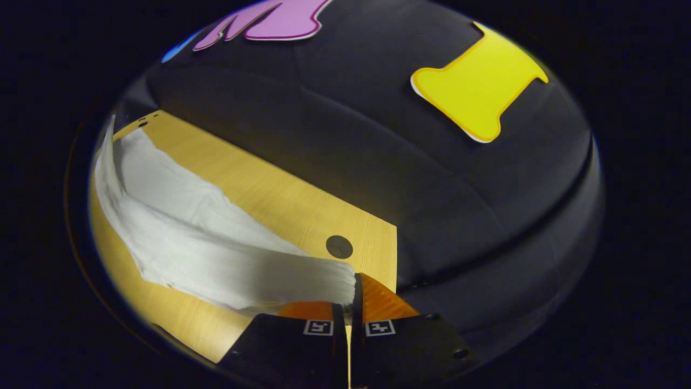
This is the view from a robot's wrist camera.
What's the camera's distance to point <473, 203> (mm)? around 405 millimetres
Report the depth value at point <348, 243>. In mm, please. around 387 millimetres
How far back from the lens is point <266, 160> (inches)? around 18.3 inches
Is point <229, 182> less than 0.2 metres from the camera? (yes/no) no
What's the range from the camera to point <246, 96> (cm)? around 30.4 centimetres
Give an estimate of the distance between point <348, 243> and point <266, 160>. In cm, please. around 35.5 centimetres
